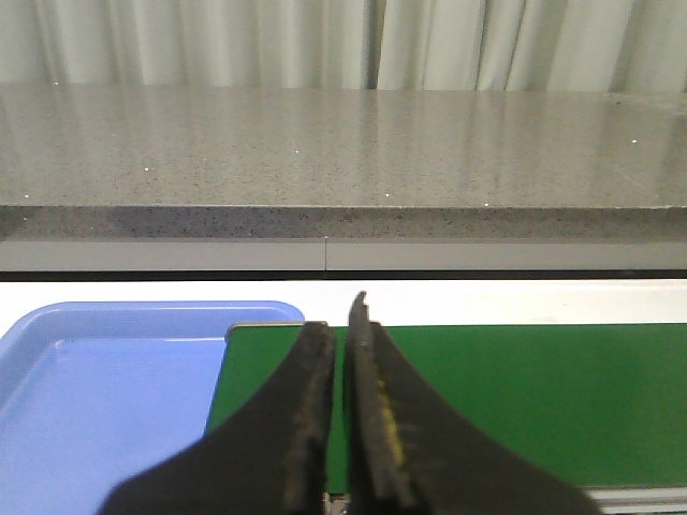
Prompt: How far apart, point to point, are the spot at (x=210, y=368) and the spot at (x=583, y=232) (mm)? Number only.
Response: 423

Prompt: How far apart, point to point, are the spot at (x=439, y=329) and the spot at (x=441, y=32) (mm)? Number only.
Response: 803

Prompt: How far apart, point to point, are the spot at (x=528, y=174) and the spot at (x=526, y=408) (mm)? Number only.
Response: 394

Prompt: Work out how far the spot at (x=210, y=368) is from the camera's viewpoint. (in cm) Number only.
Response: 47.1

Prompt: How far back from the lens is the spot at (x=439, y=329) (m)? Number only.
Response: 0.419

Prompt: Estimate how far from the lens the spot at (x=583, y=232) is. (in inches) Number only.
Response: 23.3

